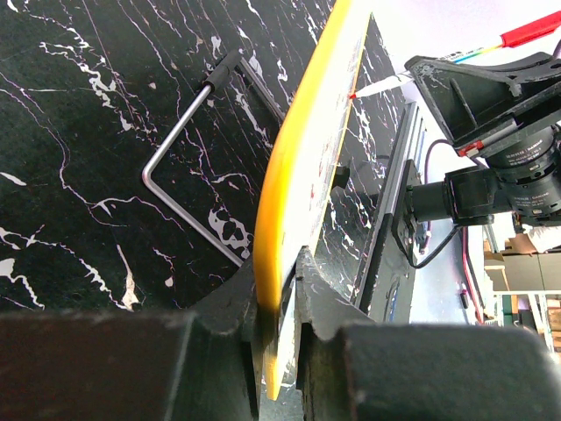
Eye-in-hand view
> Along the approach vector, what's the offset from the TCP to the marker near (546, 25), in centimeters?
19.3 cm.
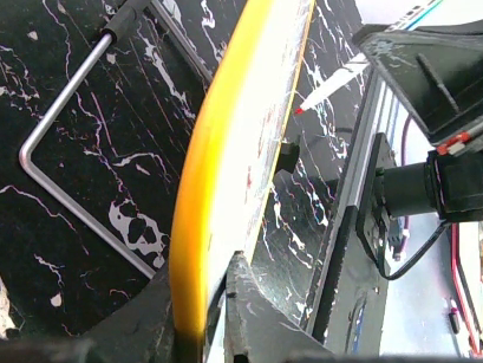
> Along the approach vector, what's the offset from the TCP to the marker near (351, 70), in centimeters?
17.4 cm.
